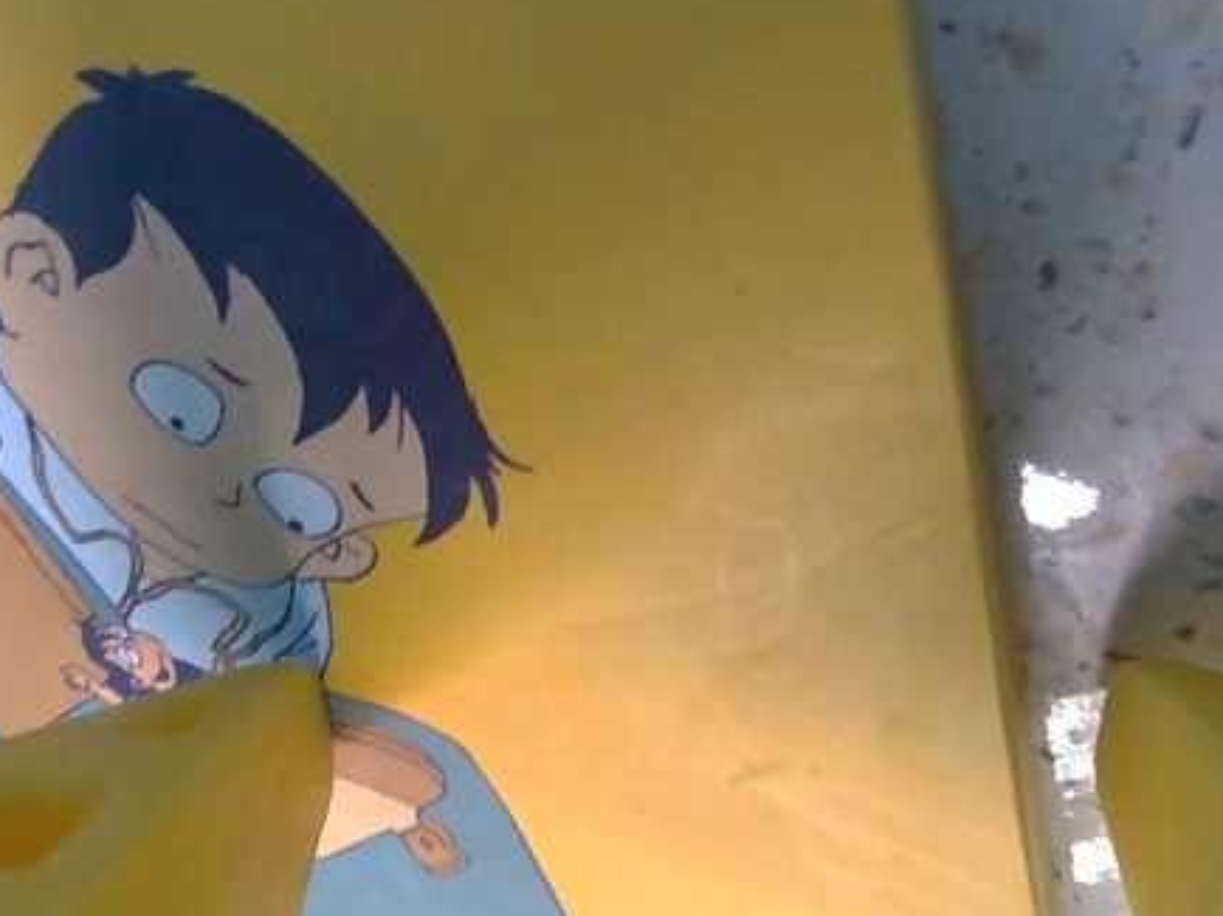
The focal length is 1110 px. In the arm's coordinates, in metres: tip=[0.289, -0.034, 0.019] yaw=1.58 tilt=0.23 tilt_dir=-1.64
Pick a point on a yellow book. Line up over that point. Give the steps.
Yellow book: pixel (367, 246)
Going straight down, the gripper lands at: (716, 699)
Gap right in the image ≈ -0.027 m
Gap up in the image ≈ 0.040 m
Image right, in the arm's axes = (cos(yaw), sin(yaw)) = (cos(1.58), sin(1.58)) = (-0.009, 1.000)
Image up, in the arm's axes = (-sin(yaw), cos(yaw)) = (-1.000, -0.009)
Move = gap right × image right + gap up × image up = -0.027 × (-0.009, 1.000) + 0.040 × (-1.000, -0.009) = (-0.040, -0.027) m
Goal = tip + move = (0.289, -0.034) + (-0.040, -0.027) = (0.249, -0.061) m
Length of the move = √((-0.040)² + (-0.027)²) = 0.048 m
Lined up before the move (within 0.02 m)? 0.048 ≥ 0.02, so no
